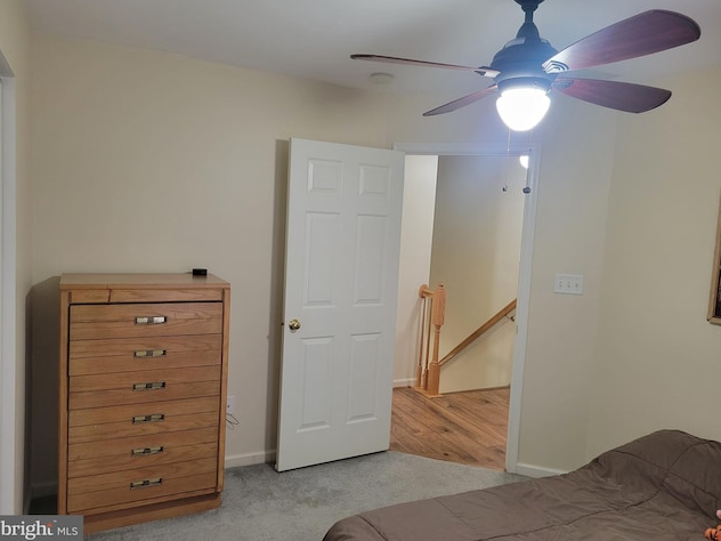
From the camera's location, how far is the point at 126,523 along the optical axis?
239 cm

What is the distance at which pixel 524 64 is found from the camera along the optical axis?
163 centimetres

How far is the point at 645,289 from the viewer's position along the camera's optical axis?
8.78ft

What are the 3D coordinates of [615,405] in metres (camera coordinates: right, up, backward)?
(1.42, -0.75, -2.82)

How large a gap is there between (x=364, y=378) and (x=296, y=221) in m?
1.10

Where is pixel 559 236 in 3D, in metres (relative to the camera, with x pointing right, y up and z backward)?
(1.17, 0.20, -2.99)

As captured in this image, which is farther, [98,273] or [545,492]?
[98,273]

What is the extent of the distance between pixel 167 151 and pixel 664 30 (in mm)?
2321

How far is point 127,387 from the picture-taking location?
2306mm

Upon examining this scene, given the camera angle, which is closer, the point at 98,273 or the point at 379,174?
the point at 98,273

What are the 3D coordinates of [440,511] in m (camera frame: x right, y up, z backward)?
(0.27, -0.83, -1.73)

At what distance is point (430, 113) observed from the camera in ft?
7.24

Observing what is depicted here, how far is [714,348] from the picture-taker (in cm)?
236

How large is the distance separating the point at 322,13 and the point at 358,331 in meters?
1.83

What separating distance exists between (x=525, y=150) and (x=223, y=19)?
185 cm

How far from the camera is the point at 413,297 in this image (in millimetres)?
4806

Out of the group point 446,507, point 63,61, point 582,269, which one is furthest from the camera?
point 582,269

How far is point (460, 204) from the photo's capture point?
5163 millimetres

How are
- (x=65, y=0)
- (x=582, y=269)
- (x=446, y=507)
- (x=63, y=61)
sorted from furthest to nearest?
(x=582, y=269) → (x=63, y=61) → (x=65, y=0) → (x=446, y=507)

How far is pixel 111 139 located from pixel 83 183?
262 mm

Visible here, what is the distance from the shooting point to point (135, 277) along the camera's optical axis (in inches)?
98.2

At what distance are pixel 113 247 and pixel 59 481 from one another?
1.13 metres

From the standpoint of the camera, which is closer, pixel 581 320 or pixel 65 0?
pixel 65 0
